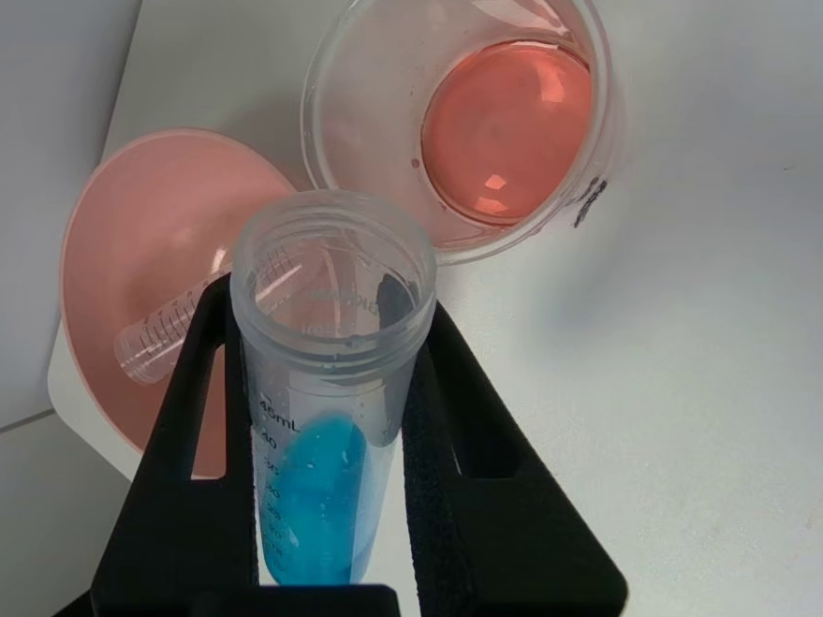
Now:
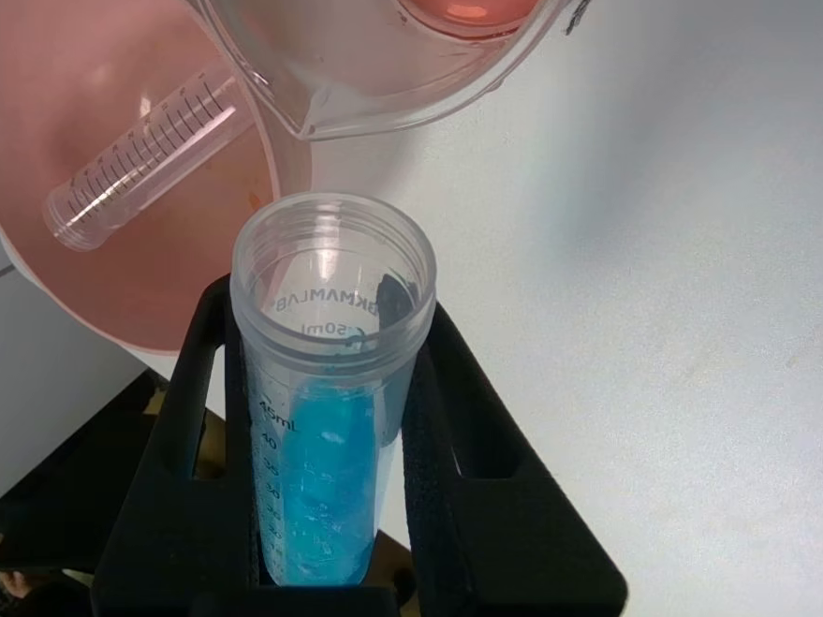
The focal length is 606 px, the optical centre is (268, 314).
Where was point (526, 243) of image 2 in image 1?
[547, 398]
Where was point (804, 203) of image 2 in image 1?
[786, 367]
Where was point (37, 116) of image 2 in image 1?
[123, 266]
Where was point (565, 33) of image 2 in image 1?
[572, 226]
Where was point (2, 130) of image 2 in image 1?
[92, 273]
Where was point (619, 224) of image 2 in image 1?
[629, 382]
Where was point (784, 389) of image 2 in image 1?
[806, 548]
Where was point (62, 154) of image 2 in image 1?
[136, 300]
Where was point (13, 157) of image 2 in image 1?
[96, 297]
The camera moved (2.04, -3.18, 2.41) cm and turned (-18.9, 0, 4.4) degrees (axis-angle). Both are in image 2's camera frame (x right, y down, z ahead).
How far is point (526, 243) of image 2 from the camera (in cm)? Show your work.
In image 1: (547, 398)
Lens distortion: small
Corrected for the turn = (547, 398) rotated by (18.9, 0, -4.4) degrees = (549, 174)
Shift in y = 174 - 243 = -69 px
Pixels from centre = 174 - 314 = -140 px
Depth = (focal length * move down - pixels from centre * move ahead) / shift = (606 * (-3.18) - (-140) * 2.41) / (-69) = (-1927.08 - (-337.4)) / (-69) = -1589.68 / (-69) = 23.0 cm
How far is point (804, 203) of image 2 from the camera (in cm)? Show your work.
In image 1: (786, 367)
Lens distortion: small
Corrected for the turn = (786, 367) rotated by (18.9, 0, -4.4) degrees = (800, 122)
Shift in y = 122 - 203 = -81 px
Pixels from centre = 122 - 314 = -192 px
Depth = (focal length * move down - pixels from centre * move ahead) / shift = (606 * (-3.18) - (-192) * 2.41) / (-81) = (-1927.08 - (-462.72)) / (-81) = -1464.36 / (-81) = 18.1 cm
